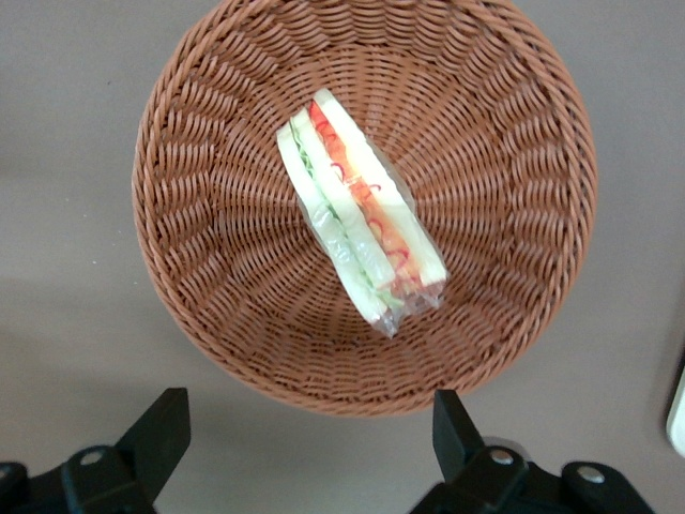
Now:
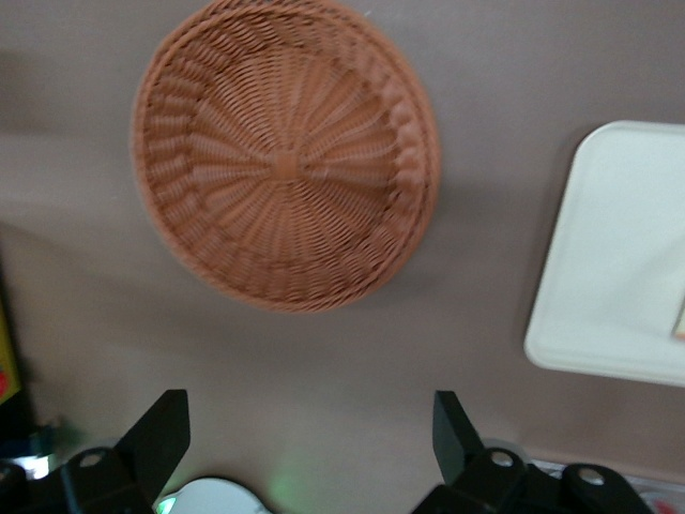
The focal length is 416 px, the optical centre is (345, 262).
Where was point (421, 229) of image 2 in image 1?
[566, 293]
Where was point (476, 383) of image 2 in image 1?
hidden
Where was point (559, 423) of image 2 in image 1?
out of view
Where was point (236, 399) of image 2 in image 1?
out of view
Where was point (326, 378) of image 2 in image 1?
[394, 492]
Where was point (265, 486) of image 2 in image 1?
out of view
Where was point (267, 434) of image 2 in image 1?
out of view
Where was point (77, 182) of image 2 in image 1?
[41, 241]
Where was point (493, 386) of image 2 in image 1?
hidden
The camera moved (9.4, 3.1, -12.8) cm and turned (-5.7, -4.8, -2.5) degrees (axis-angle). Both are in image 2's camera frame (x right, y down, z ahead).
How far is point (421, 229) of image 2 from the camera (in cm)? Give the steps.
In image 1: (566, 293)
Lens distortion: small
With the camera's turn undone = (566, 293) rotated by (5.7, 4.8, 2.5) degrees = (611, 263)
Parallax in x = 611 - 421 = 190 px
Pixels from centre = 611 - 345 = 266 px
Depth = (focal length * move right - pixels from centre * move ahead) / parallax = (416 * 9.4 - 266 * (-12.8)) / 190 = (3910.4 - (-3404.8)) / 190 = 7315.2 / 190 = 38.5 cm
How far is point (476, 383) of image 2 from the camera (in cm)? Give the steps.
In image 1: hidden, so can't triangulate
Depth by eye ≈ 50.3 cm
